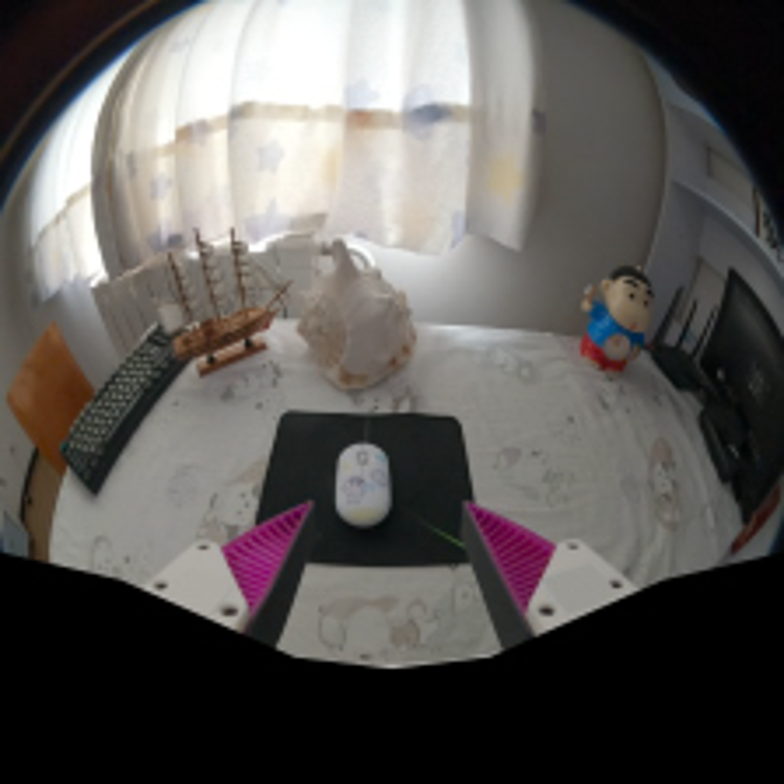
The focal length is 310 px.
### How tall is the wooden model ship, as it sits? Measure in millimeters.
Its top is 182 mm up.

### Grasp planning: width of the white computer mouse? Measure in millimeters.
About 56 mm, judging by the image.

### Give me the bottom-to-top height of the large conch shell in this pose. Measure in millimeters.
I'd say 142 mm.

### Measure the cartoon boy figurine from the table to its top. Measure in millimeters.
Its top is 214 mm up.

